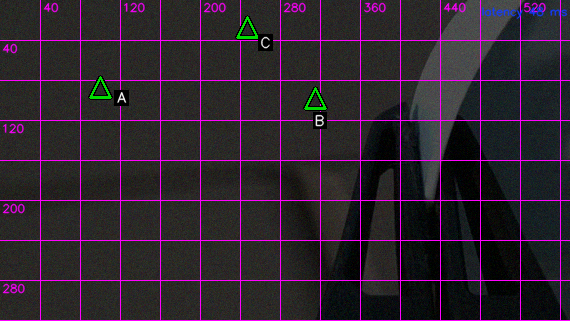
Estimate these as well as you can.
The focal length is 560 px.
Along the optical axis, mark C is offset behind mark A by 78 millimeters.
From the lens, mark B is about 354 millimeters away.
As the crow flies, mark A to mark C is 109 millimeters.
